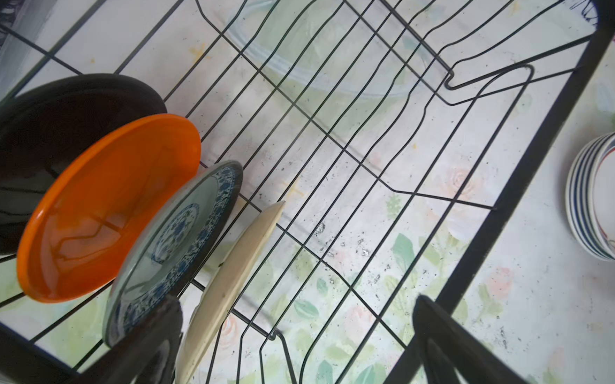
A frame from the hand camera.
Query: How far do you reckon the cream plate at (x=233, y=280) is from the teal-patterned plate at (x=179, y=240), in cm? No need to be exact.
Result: 9 centimetres
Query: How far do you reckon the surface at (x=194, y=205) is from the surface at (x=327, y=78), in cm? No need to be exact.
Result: 21 centimetres
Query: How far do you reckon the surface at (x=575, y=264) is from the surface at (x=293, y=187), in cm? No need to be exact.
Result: 46 centimetres
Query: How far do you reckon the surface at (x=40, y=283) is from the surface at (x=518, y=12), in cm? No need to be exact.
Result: 61 centimetres
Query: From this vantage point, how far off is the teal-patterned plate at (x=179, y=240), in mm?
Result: 203 millimetres
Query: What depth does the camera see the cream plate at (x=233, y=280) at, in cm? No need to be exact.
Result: 14 centimetres
